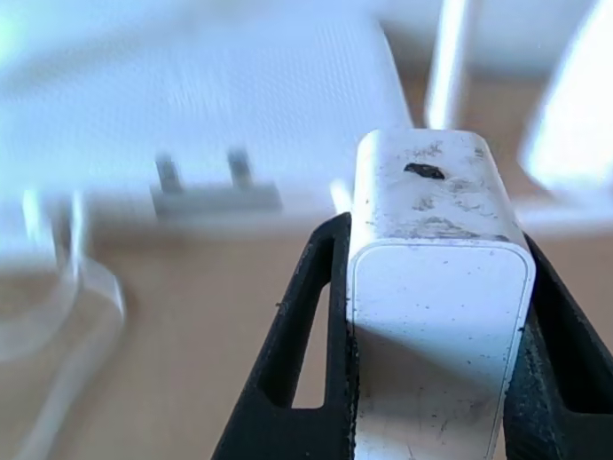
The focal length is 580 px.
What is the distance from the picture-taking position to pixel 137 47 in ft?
1.086

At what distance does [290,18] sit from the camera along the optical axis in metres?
0.337

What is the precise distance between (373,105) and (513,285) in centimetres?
24.6

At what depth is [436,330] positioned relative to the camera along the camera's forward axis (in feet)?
0.312

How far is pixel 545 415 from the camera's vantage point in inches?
3.04

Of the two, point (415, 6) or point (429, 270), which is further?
point (415, 6)

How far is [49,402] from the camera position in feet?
0.776

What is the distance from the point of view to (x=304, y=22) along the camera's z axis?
0.339 m

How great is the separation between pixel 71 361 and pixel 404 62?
0.251 meters

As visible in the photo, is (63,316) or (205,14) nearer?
(63,316)

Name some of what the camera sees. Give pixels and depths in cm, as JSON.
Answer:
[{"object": "adapter", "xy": [436, 325], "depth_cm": 9.5}]

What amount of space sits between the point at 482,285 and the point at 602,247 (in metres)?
0.259

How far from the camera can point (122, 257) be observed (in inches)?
10.85

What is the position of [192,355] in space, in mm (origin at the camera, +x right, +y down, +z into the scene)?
(-47, 53, 246)

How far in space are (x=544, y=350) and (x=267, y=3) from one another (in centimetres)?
28.6

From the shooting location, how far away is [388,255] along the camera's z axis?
0.090 m

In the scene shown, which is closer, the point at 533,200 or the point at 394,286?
the point at 394,286

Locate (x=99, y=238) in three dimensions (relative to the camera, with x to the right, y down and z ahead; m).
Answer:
(-0.095, 0.004, 0.282)
